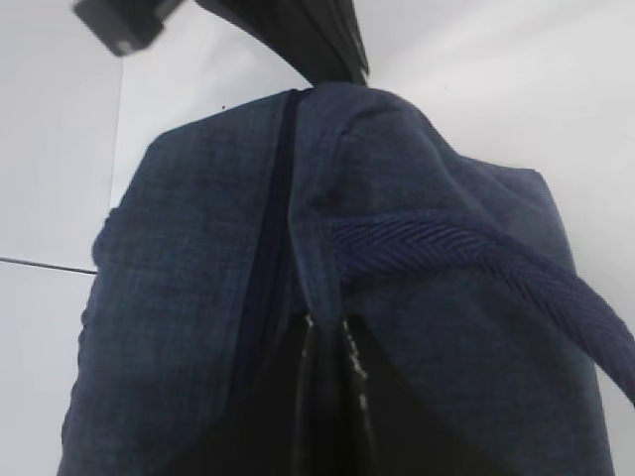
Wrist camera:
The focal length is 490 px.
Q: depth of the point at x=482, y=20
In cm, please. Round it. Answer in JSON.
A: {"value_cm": 29}
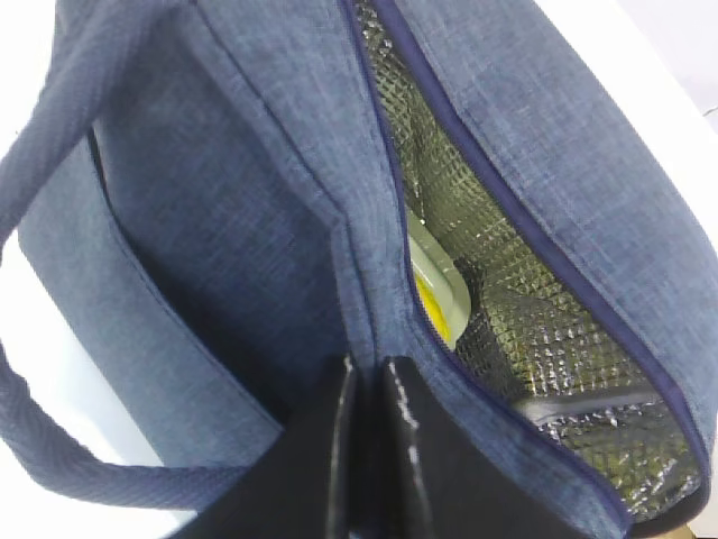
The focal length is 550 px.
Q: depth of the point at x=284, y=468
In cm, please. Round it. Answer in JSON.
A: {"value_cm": 7}
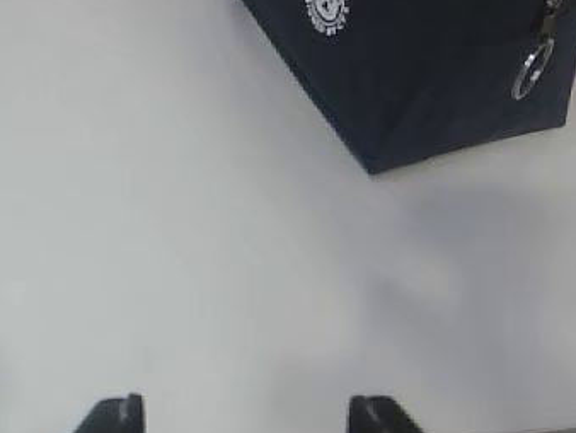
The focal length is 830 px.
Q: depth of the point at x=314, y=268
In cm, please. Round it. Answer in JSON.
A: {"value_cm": 35}
